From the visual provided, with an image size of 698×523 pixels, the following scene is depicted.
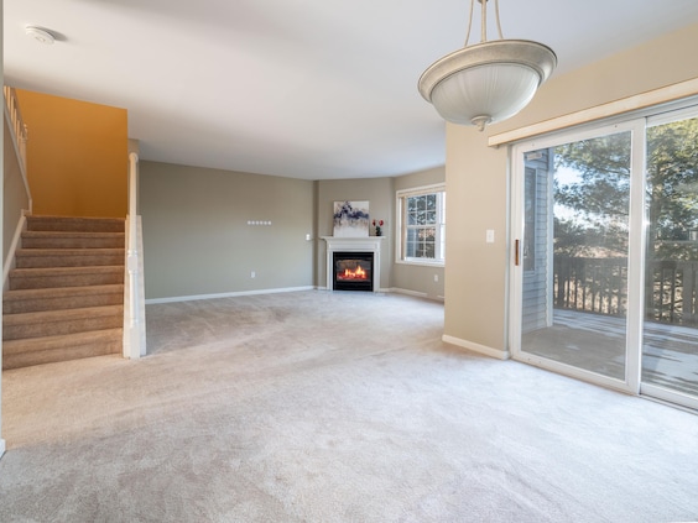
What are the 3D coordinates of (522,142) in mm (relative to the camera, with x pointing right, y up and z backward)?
(1530, 1048, -3100)

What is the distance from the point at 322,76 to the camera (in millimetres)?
2862

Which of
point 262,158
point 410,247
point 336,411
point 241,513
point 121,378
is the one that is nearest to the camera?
point 241,513

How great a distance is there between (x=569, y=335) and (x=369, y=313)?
274 cm

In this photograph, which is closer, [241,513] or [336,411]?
[241,513]

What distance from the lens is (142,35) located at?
2.29 meters

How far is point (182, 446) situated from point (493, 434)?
168 cm

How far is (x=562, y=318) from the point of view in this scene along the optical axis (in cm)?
297

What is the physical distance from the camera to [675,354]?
2430 millimetres

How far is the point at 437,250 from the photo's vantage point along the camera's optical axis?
259 inches

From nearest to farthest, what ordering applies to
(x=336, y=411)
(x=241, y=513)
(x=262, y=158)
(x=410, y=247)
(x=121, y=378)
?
(x=241, y=513) → (x=336, y=411) → (x=121, y=378) → (x=262, y=158) → (x=410, y=247)

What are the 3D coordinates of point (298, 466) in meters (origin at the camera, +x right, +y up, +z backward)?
(-0.24, -0.98, -1.66)

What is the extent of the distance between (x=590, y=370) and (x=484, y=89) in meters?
2.55

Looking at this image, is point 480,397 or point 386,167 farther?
point 386,167

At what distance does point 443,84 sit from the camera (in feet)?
4.09

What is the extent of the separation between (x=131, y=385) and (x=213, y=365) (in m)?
0.61

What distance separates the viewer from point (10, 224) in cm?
359

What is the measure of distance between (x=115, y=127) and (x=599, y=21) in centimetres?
626

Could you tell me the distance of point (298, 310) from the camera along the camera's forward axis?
17.4ft

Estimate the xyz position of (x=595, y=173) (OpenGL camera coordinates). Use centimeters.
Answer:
(191, 68, -273)

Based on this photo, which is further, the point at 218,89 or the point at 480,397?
the point at 218,89

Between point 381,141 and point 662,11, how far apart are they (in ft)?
9.88

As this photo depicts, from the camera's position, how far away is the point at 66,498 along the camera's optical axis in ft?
4.66
